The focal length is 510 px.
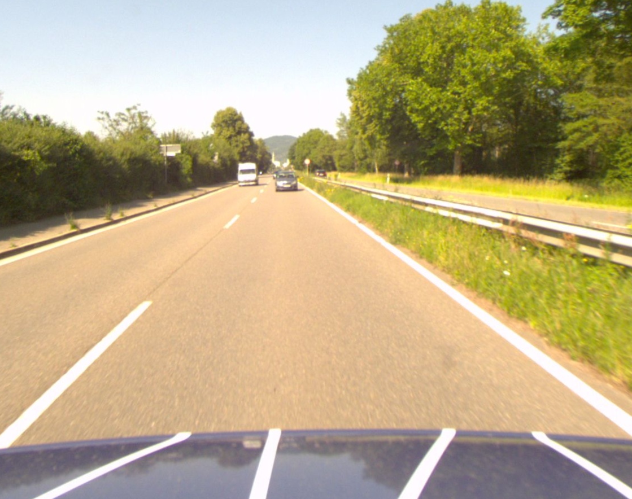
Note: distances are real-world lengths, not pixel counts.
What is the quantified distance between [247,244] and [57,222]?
8.33 meters

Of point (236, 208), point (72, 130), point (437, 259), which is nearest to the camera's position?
point (437, 259)

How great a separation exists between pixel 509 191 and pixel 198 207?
20662mm

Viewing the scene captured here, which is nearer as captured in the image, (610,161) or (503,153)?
(610,161)

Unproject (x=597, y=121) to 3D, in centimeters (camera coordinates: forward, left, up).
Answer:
(3947, -2098, 979)

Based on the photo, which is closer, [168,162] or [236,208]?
[236,208]

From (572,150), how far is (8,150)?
42432mm

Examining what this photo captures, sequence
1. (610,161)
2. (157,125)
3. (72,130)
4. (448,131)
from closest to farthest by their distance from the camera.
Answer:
(72,130) < (157,125) < (610,161) < (448,131)

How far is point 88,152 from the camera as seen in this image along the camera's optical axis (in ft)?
67.2

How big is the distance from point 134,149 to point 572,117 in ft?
130

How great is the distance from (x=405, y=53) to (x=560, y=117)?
15702mm

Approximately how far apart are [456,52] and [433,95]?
414 centimetres

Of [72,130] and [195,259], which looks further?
[72,130]

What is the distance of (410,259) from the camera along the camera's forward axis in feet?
30.0

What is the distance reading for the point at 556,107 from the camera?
47266mm

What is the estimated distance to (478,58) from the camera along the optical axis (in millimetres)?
40369

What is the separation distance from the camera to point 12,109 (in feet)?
56.6

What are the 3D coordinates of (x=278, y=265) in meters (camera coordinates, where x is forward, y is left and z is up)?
(9.02, 0.69, -0.25)

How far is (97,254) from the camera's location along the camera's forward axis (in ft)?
35.6

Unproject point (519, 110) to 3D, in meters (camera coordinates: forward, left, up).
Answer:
(51.00, -19.86, 13.86)

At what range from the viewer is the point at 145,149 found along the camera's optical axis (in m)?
30.4

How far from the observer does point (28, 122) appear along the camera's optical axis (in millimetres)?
17767

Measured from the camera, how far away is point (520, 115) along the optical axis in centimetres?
5475
